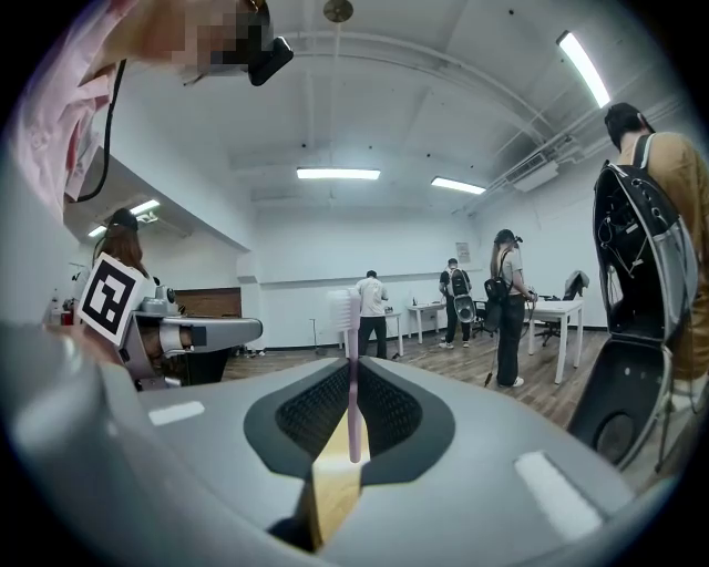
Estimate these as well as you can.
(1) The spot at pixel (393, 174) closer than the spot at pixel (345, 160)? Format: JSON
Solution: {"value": false}
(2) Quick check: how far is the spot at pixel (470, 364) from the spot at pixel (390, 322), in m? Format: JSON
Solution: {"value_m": 1.79}
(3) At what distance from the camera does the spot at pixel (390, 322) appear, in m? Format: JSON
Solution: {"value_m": 3.43}
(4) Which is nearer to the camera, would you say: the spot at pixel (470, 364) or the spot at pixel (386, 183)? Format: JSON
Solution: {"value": "spot at pixel (470, 364)"}
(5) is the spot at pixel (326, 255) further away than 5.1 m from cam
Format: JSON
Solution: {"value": false}
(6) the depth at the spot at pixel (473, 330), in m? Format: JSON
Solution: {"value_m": 2.99}
